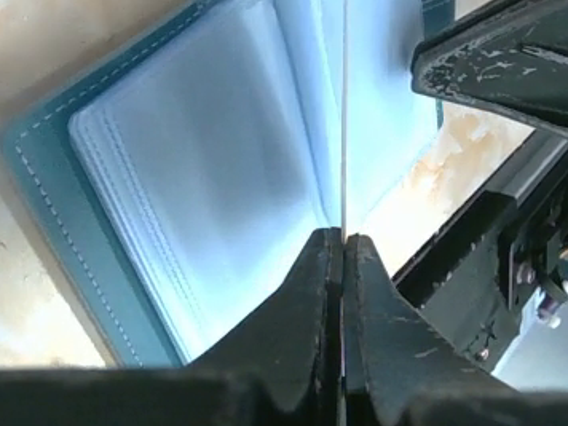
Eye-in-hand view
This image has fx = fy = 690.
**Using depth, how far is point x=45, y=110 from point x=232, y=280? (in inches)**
3 in

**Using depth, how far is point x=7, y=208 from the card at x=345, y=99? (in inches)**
4 in

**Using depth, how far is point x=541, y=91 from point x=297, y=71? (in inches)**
3 in

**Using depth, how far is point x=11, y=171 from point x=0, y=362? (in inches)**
2 in

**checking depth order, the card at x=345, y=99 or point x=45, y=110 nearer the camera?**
point x=45, y=110

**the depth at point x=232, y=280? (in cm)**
20 cm

